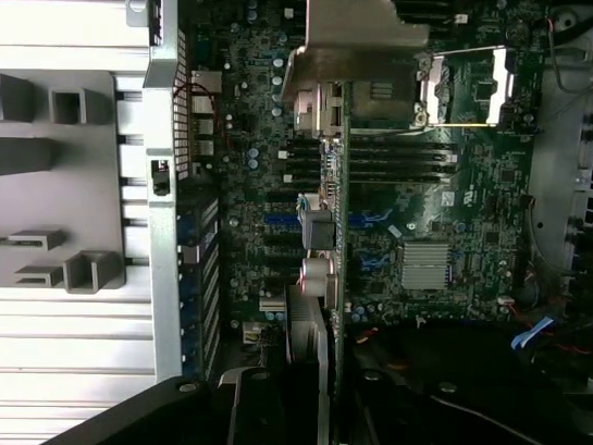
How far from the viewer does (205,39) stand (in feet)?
1.186

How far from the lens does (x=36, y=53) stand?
37.8 centimetres

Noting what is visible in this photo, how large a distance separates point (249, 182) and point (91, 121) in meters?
0.145

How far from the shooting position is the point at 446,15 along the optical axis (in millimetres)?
364

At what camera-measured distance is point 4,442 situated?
44.9 cm

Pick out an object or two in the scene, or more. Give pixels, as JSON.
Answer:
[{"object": "gpu", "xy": [341, 226]}]

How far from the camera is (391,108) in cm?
38.0

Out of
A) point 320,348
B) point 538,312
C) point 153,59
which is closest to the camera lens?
point 320,348

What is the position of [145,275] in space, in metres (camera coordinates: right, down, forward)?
(-0.151, 0.053, 0.422)

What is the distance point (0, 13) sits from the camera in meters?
0.371

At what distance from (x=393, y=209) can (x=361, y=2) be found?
327 mm

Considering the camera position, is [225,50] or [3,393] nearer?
[225,50]

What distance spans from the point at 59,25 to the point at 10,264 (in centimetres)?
23.2

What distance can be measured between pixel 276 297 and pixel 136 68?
248mm

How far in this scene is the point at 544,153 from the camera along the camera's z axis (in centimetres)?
40.9

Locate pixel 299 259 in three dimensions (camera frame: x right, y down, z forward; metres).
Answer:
(0.003, 0.035, 0.405)

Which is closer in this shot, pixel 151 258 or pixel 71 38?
pixel 151 258

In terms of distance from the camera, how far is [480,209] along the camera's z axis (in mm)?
403
